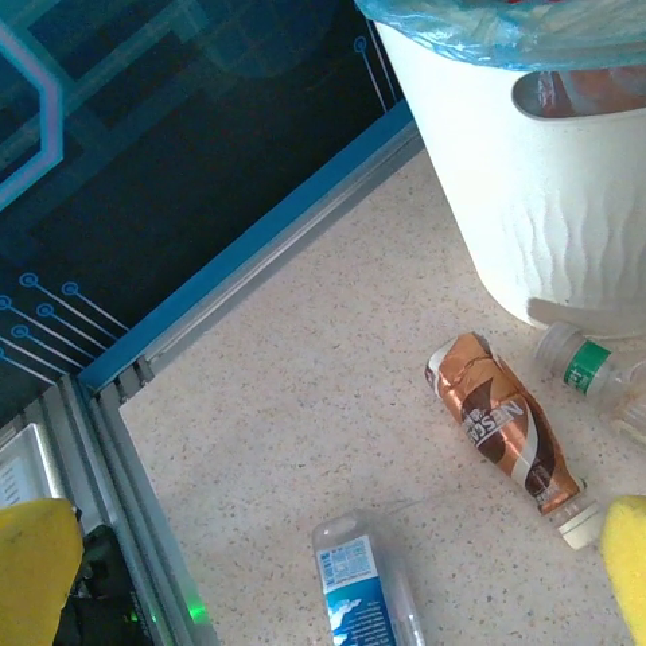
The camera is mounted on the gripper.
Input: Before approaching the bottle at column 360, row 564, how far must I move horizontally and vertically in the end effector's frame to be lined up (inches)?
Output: 0.7 right / 9.0 down
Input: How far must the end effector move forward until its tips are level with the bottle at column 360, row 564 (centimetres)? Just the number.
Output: 18.1
